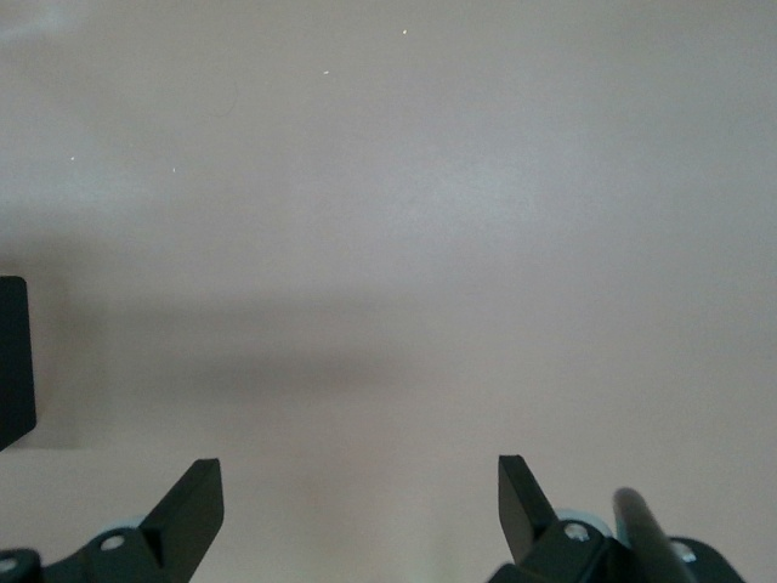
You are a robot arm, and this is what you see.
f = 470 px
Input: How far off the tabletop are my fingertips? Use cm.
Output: 48.0 cm.
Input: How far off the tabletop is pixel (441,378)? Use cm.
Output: 0.0 cm.
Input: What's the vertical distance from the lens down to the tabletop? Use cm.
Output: 63.5 cm.
